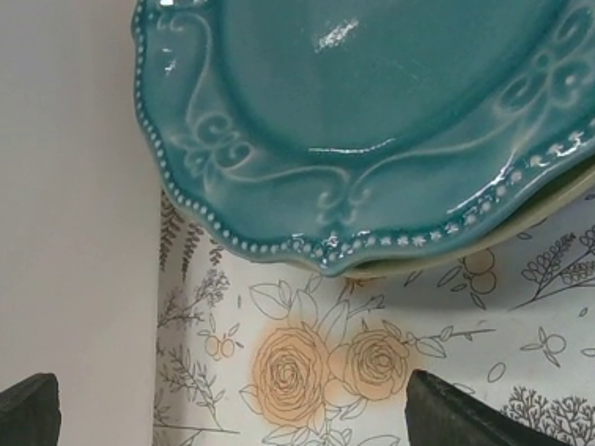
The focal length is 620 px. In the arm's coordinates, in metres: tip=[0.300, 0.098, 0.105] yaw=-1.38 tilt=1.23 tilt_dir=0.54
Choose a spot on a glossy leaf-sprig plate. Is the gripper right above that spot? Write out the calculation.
Glossy leaf-sprig plate: pixel (361, 92)
Where the gripper would land: (418, 404)
Error right in the picture ~ 0.016 m (as if seen from straight overhead; perspective puts the point's pixel left of the landing spot)
Error up in the picture ~ 0.090 m
Picture right, in the arm's axes = (cos(yaw), sin(yaw)) = (cos(-1.38), sin(-1.38)) = (0.190, -0.982)
Picture up, in the arm's axes = (-sin(yaw), cos(yaw)) = (0.982, 0.190)
Move = error right * picture right + error up * picture up = 0.016 * (0.190, -0.982) + 0.090 * (0.982, 0.190) = (0.091, 0.001) m
Goal = tip + move = (0.300, 0.098) + (0.091, 0.001) = (0.391, 0.099) m
Distance to move = sqrt(0.091**2 + 0.001**2) = 0.091 m
Lined up (within 0.02 m)? 0.091 >= 0.02, so no
